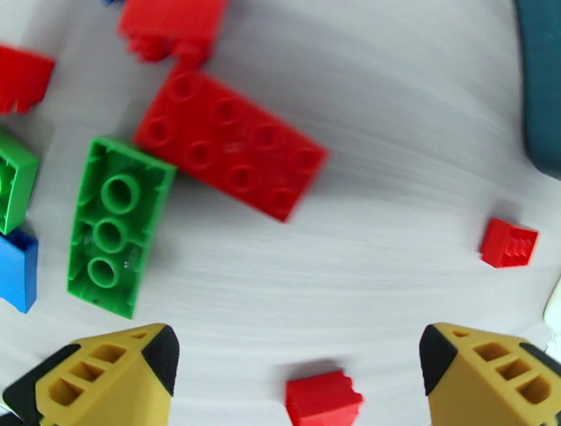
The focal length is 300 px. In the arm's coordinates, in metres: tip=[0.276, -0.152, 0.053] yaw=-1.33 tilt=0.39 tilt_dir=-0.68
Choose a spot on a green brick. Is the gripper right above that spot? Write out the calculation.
Green brick: at (115, 224)
Where the gripper would land: (262, 288)
Gap right in the image ≈ -0.055 m
Gap up in the image ≈ 0.042 m
Image right, in the arm's axes = (cos(yaw), sin(yaw)) = (cos(-1.33), sin(-1.33)) = (0.238, -0.971)
Image up, in the arm's axes = (-sin(yaw), cos(yaw)) = (0.971, 0.238)
Move = gap right · image right + gap up · image up = -0.055 · (0.238, -0.971) + 0.042 · (0.971, 0.238) = (0.028, 0.063) m
Target = tip + move = (0.276, -0.152) + (0.028, 0.063) = (0.304, -0.089) m
Distance to move = √(0.028² + 0.063²) = 0.069 m
Lined up (within 0.02 m)? 0.069 ≥ 0.02, so no
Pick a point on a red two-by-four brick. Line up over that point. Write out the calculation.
Red two-by-four brick: at (232, 157)
Where the gripper would land: (262, 288)
Gap right in the image ≈ -0.014 m
Gap up in the image ≈ 0.062 m
Image right, in the arm's axes = (cos(yaw), sin(yaw)) = (cos(-1.33), sin(-1.33)) = (0.238, -0.971)
Image up, in the arm's axes = (-sin(yaw), cos(yaw)) = (0.971, 0.238)
Move = gap right · image right + gap up · image up = -0.014 · (0.238, -0.971) + 0.062 · (0.971, 0.238) = (0.057, 0.028) m
Target = tip + move = (0.276, -0.152) + (0.057, 0.028) = (0.333, -0.124) m
Distance to move = √(0.057² + 0.028²) = 0.064 m
Lined up to begin with (within 0.02 m)? 0.064 ≥ 0.02, so no
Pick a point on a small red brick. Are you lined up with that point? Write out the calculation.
Small red brick: at (323, 397)
Where the gripper would land: (262, 288)
Gap right in the image ≈ 0.029 m
Gap up in the image ≈ -0.074 m
Image right, in the arm's axes = (cos(yaw), sin(yaw)) = (cos(-1.33), sin(-1.33)) = (0.238, -0.971)
Image up, in the arm's axes = (-sin(yaw), cos(yaw)) = (0.971, 0.238)
Move = gap right · image right + gap up · image up = 0.029 · (0.238, -0.971) + (-0.074) · (0.971, 0.238) = (-0.065, -0.046) m
Target = tip + move = (0.276, -0.152) + (-0.065, -0.046) = (0.211, -0.198) m
Distance to move = √((-0.065)² + (-0.046)²) = 0.080 m
Lined up (within 0.02 m)? 0.080 ≥ 0.02, so no
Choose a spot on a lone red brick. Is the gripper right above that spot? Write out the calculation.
Lone red brick: at (508, 242)
Where the gripper would land: (262, 288)
Gap right in the image ≈ 0.165 m
Gap up in the image ≈ 0.008 m
Image right, in the arm's axes = (cos(yaw), sin(yaw)) = (cos(-1.33), sin(-1.33)) = (0.238, -0.971)
Image up, in the arm's axes = (-sin(yaw), cos(yaw)) = (0.971, 0.238)
Move = gap right · image right + gap up · image up = 0.165 · (0.238, -0.971) + 0.008 · (0.971, 0.238) = (0.047, -0.158) m
Target = tip + move = (0.276, -0.152) + (0.047, -0.158) = (0.323, -0.310) m
Distance to move = √(0.047² + (-0.158)²) = 0.165 m
Lined up (within 0.02 m)? 0.165 ≥ 0.02, so no
